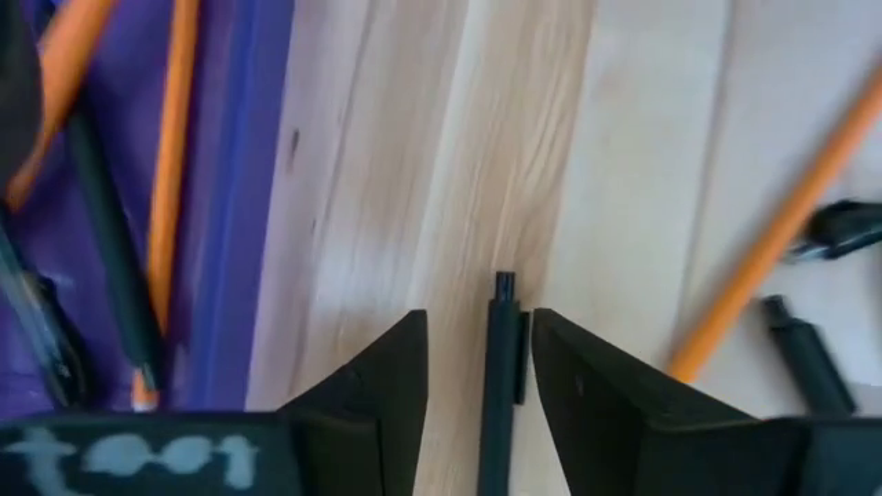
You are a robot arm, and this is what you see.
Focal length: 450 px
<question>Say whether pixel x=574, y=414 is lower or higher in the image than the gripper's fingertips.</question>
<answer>Lower</answer>
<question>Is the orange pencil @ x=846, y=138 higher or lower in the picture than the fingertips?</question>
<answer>Higher</answer>
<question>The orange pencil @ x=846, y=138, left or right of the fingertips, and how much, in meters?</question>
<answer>0.117 m to the right</answer>
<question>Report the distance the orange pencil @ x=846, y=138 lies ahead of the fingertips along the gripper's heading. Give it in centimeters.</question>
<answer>About 4.8 cm</answer>
